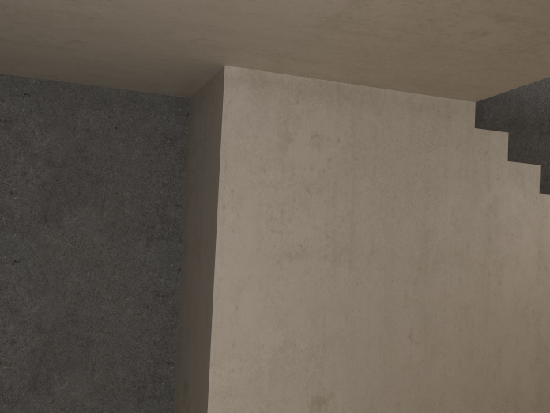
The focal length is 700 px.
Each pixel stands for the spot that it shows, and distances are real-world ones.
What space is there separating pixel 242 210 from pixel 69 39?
48.3 inches

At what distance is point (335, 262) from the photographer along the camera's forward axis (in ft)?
13.0

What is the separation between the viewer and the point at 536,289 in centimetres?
443

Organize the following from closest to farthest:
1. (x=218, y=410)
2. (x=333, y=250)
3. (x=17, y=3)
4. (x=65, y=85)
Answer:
(x=17, y=3) < (x=218, y=410) < (x=333, y=250) < (x=65, y=85)

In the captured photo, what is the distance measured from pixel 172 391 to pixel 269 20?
2431mm

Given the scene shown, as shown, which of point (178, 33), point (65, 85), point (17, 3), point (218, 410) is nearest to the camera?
point (17, 3)

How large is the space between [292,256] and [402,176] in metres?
0.84

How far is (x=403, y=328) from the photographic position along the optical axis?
4074 mm

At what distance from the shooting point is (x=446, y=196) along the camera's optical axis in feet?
13.9

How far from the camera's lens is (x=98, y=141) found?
4.33m

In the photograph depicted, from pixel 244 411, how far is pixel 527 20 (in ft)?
7.68

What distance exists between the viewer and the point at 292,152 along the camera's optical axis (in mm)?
3907

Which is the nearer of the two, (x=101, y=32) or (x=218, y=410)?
(x=101, y=32)

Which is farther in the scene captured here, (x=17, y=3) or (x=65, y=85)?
(x=65, y=85)

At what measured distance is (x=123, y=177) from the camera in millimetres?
4364

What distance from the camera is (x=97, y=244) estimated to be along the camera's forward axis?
4279 millimetres

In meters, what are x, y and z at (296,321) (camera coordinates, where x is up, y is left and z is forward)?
(-0.63, -0.12, 3.84)

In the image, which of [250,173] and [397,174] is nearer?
[250,173]

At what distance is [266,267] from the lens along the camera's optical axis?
381cm

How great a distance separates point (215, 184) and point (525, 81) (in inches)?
69.8

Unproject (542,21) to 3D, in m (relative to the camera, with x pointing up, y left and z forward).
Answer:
(0.77, -1.12, 3.00)

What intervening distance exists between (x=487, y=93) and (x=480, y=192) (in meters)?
0.60

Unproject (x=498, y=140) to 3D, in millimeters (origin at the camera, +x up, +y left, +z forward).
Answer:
(406, -1380, 4396)
